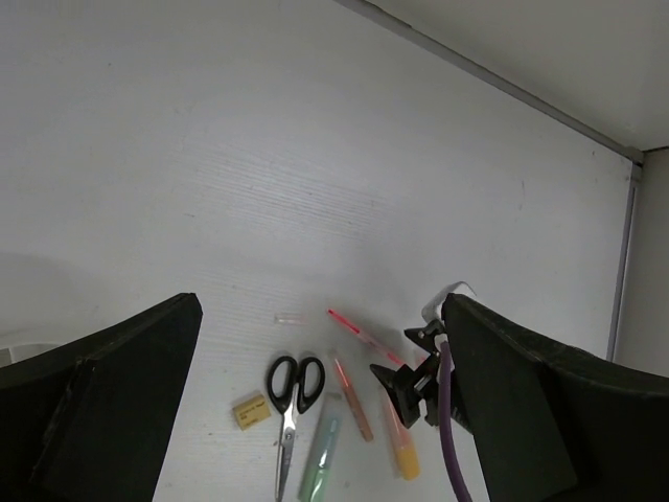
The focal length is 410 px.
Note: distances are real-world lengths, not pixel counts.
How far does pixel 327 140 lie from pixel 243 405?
296 millimetres

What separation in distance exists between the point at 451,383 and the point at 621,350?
22.63 inches

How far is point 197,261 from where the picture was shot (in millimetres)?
397

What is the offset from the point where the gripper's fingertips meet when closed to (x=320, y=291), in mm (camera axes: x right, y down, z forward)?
(-13, 22, 305)

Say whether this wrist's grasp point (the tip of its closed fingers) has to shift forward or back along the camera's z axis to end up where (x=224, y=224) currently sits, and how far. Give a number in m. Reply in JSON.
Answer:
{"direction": "forward", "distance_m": 0.259}

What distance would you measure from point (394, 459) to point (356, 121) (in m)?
0.410

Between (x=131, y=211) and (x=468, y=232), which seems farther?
(x=468, y=232)

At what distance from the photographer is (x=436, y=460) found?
53.0cm

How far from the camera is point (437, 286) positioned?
52.8 cm

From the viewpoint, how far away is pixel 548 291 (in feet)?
2.044

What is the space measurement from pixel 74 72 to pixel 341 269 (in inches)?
12.28

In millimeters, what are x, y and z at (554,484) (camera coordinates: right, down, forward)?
(42, 44, 78)

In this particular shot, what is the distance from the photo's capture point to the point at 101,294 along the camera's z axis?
1.186ft

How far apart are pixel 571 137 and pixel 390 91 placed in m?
0.341

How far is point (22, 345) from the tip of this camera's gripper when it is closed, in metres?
0.236

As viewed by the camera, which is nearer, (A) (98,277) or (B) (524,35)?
(A) (98,277)

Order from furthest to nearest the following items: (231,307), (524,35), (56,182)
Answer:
(524,35)
(231,307)
(56,182)

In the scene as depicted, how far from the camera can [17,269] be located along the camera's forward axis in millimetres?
334

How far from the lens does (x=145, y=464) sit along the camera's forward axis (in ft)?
0.357

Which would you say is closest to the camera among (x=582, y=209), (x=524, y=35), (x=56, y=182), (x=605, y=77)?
(x=56, y=182)

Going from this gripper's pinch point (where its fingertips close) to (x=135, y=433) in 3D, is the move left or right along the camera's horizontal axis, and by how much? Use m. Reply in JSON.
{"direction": "left", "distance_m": 0.046}

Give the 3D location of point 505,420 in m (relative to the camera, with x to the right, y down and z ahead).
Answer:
(0.041, 0.040, 0.099)

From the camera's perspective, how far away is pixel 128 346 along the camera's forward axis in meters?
0.100

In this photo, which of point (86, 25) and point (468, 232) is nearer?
point (86, 25)

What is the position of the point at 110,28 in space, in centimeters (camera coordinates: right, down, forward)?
(-20.3, -20.4, 36.2)

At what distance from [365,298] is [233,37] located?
0.311 meters

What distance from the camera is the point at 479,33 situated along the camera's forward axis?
50.3cm
